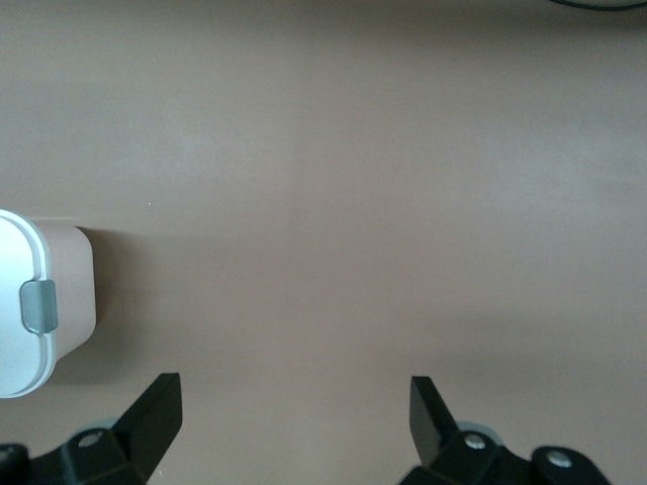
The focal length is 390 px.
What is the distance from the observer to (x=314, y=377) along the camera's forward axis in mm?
628

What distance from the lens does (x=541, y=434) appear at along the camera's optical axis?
2.055ft

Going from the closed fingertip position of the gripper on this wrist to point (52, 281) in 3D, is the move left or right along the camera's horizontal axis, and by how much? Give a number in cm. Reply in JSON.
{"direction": "left", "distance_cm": 32.6}

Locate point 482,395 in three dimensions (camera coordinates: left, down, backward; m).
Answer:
(-0.251, 0.243, -0.623)

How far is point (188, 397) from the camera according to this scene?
25.11 inches

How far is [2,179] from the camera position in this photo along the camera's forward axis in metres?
0.612

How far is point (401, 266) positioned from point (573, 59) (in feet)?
1.308

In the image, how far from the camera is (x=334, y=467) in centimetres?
64.2

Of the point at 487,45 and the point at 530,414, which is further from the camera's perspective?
the point at 530,414

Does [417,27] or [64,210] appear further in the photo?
[64,210]

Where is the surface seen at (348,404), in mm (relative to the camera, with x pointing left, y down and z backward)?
(-36, 260, -631)

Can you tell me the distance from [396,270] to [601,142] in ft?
1.187

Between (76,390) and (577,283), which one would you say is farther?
(76,390)

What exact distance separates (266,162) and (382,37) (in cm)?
25.4

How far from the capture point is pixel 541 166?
59.0cm

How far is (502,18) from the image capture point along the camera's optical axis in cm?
57.2

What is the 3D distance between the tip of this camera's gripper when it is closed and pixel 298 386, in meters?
0.498

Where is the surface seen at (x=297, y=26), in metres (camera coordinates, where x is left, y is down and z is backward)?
(0.042, -0.325, -0.581)

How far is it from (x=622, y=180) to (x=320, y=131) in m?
0.463

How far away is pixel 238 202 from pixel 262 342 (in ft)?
0.737

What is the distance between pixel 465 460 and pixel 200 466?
681 mm

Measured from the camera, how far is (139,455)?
0.390 ft

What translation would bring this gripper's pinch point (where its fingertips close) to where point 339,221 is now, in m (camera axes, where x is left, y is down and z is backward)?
(-0.031, -0.094, -0.441)

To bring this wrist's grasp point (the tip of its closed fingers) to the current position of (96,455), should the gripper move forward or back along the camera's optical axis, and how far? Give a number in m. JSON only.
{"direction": "back", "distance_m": 0.063}

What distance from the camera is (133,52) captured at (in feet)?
1.936
